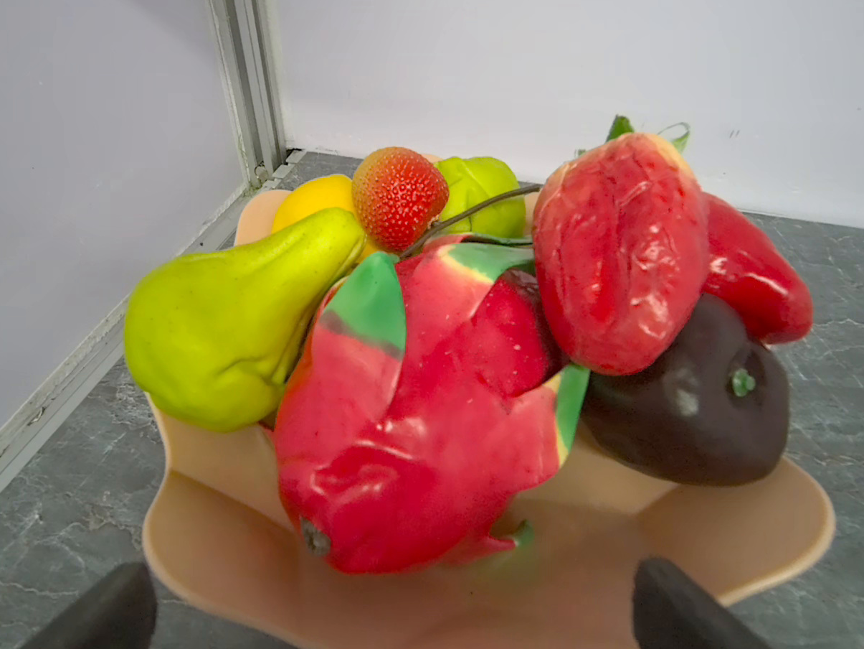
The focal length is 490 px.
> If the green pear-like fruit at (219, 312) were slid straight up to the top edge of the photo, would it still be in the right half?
no
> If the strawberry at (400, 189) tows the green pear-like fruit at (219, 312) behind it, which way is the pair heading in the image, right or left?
right
